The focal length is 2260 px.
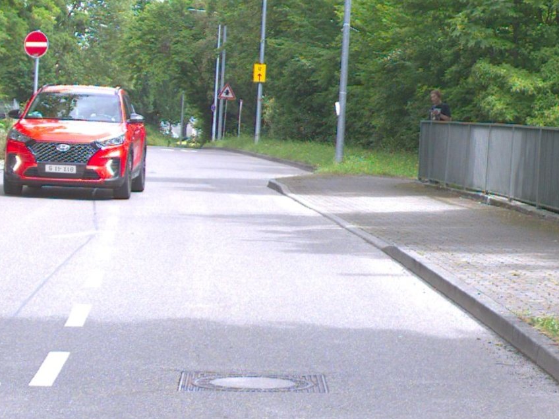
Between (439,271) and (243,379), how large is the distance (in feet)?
23.6

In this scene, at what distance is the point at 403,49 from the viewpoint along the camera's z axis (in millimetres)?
59642

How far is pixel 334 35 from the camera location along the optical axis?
73353 mm

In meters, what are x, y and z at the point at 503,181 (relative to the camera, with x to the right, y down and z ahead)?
(3.39, -0.42, 34.07)

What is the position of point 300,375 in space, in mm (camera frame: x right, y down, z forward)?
(116, 919, 12646)

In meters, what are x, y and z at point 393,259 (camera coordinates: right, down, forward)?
(1.08, 0.48, 21.43)

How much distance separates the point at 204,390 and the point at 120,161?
21304 mm

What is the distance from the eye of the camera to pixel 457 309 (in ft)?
54.8

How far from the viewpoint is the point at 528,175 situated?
32032mm

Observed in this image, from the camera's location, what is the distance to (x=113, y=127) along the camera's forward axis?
110 feet

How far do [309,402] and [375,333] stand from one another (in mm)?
3463

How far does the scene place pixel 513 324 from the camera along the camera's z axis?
14.8 m

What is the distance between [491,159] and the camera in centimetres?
3533

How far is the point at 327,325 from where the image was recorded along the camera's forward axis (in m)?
15.2

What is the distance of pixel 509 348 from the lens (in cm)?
1415
